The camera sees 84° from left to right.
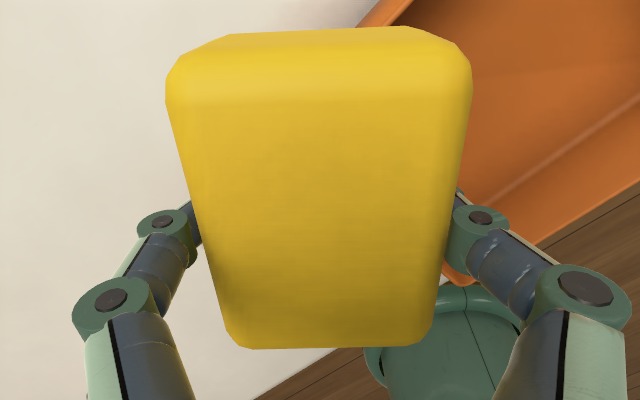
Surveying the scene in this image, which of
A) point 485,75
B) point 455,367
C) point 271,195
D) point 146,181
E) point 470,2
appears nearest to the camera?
point 271,195

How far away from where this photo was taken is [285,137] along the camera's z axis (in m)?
0.060

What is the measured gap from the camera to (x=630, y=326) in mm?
1497

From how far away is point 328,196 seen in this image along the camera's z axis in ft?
0.217

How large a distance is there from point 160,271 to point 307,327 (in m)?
0.037

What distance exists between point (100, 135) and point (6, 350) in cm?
28.5

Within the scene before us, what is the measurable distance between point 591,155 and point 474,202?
0.074 metres

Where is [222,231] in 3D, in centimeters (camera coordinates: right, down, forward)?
(-1.9, 0.6, 7.1)

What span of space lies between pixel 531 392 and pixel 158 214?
2.95 inches

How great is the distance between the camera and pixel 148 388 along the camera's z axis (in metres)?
0.045

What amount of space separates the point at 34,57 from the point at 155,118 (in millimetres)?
71

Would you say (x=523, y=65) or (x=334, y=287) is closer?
(x=334, y=287)

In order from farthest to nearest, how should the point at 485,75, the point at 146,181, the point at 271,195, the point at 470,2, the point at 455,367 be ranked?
1. the point at 455,367
2. the point at 146,181
3. the point at 485,75
4. the point at 470,2
5. the point at 271,195

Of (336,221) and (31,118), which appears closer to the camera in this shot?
(336,221)

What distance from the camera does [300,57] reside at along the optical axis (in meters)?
0.057

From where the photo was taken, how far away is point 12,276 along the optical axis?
30.0 cm

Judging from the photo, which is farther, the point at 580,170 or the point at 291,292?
the point at 580,170

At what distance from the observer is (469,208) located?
0.256 feet

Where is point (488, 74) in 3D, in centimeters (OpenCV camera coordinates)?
(10.1, -7.5, 21.1)

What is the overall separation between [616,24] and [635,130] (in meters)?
0.062

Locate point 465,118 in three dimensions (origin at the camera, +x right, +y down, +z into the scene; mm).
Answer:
(25, -14, 61)

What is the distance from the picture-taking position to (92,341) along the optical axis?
0.171 feet

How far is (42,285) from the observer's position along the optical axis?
306 millimetres
